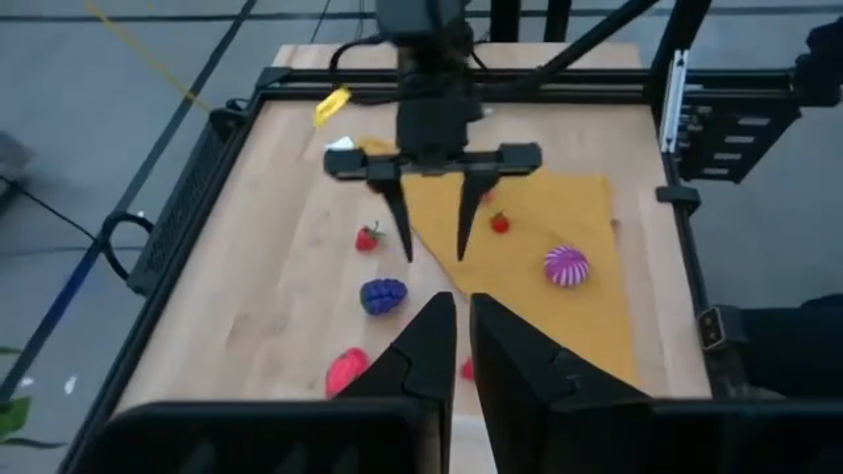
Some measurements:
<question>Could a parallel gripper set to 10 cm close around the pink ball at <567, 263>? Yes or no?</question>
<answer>Yes</answer>
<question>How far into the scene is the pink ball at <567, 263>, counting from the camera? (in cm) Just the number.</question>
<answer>54.4</answer>
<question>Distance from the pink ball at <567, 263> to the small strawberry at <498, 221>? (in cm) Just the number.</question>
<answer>11.9</answer>
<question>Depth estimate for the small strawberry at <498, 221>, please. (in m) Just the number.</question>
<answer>0.616</answer>
